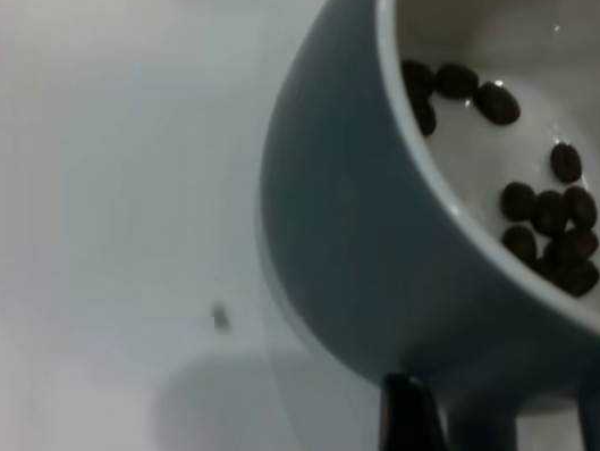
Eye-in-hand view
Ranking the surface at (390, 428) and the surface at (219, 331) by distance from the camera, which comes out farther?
The surface at (219, 331) is the farther one.
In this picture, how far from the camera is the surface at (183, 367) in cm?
The surface at (183, 367) sits about 15.7 cm away.
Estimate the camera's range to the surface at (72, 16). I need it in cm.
Roughly 17.0 cm from the viewpoint.
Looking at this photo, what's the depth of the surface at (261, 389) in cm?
It's 15.9 cm away.
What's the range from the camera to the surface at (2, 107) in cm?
It's roughly 16.2 cm from the lens.
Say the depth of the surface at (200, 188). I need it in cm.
Roughly 16.6 cm from the viewpoint.
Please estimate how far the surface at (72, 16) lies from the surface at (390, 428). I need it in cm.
Approximately 12.6 cm.
